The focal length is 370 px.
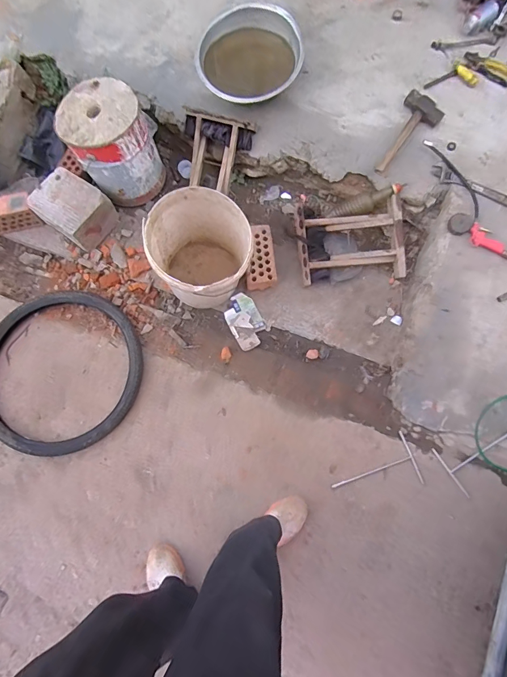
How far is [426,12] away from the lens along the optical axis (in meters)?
1.349

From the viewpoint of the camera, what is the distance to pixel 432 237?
135.2cm

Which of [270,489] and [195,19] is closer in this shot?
[270,489]

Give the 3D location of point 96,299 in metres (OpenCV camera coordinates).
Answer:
(-0.593, -0.147, 1.408)

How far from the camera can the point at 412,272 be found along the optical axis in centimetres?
140.0

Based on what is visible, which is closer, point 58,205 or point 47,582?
point 47,582

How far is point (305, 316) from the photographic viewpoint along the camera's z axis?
137.4cm

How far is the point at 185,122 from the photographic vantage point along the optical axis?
137.5cm

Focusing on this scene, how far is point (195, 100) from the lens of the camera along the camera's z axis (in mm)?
1403

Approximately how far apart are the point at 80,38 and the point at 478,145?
149.9 cm

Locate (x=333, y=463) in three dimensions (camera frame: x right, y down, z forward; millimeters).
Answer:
(266, 418, 1244)

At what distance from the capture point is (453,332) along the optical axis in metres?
1.253

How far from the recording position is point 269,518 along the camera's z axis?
3.684 ft

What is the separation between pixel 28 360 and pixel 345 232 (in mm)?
1268

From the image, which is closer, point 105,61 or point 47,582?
point 47,582

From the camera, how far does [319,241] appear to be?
4.539 ft

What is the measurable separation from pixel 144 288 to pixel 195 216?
14.39 inches

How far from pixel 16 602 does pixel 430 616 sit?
1.264m

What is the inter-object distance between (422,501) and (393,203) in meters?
1.025

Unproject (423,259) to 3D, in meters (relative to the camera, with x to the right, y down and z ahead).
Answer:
(0.618, -0.288, 1.354)

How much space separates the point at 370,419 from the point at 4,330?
1342 millimetres
